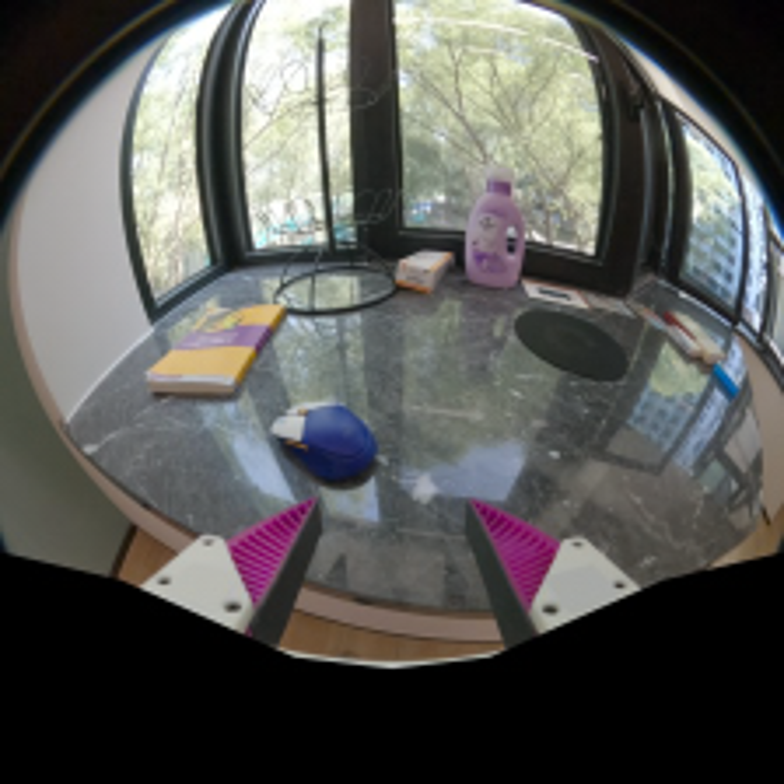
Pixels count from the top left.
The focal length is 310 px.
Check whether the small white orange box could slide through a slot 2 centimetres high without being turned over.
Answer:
no
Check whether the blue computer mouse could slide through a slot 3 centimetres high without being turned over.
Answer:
no
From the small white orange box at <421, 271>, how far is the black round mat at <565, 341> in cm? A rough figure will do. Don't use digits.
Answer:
twenty-nine centimetres
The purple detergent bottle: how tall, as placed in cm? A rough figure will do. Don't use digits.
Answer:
twenty-five centimetres
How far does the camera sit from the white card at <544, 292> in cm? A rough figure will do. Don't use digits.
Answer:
sixty-one centimetres
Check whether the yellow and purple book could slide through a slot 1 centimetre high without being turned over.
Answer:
no
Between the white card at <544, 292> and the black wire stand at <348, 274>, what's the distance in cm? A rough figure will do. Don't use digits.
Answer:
forty-six centimetres
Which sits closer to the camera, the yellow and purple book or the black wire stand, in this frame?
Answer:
the yellow and purple book
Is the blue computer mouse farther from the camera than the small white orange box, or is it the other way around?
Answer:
the small white orange box
